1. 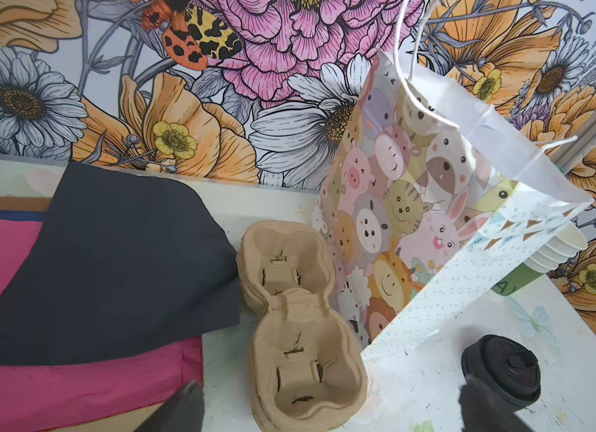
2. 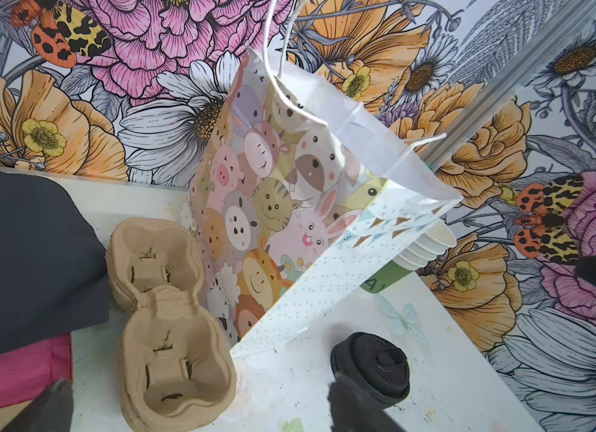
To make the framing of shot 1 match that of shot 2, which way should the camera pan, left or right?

right

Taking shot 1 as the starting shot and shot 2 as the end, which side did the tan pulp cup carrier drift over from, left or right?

right

